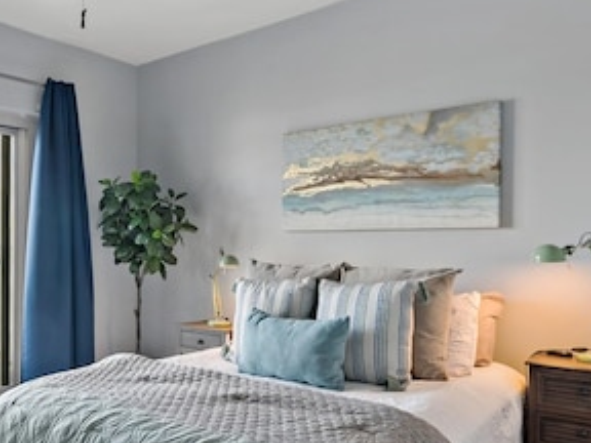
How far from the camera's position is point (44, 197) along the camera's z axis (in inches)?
149

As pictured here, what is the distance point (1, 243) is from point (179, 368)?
2.15 meters

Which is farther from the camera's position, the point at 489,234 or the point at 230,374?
the point at 489,234

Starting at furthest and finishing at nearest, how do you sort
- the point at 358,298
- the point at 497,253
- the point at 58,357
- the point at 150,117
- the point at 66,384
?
1. the point at 150,117
2. the point at 58,357
3. the point at 497,253
4. the point at 358,298
5. the point at 66,384

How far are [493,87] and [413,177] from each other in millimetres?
583

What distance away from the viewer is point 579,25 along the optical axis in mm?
2978

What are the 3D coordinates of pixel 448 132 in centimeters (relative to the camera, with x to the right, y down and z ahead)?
(77, -46, 322)

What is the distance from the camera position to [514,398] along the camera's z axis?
259cm

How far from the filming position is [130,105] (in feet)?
15.3

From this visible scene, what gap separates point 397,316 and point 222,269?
1.88 metres

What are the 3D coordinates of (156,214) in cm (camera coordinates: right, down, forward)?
(-98, -5, 396)

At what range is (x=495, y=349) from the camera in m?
3.07

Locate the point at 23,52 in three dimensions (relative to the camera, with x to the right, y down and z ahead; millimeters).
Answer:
(-1875, -1158, 3822)

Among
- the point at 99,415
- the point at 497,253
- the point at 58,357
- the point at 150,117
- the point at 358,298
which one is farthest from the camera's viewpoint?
the point at 150,117

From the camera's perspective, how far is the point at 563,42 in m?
3.01

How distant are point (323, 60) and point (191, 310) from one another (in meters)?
2.02

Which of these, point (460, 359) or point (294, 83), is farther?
point (294, 83)

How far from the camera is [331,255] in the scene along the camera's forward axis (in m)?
3.62

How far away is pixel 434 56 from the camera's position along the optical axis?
131 inches

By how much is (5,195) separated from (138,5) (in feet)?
5.21

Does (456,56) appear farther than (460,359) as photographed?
Yes

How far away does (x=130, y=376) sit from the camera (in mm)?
2257

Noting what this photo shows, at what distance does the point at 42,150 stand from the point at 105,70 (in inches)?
38.4
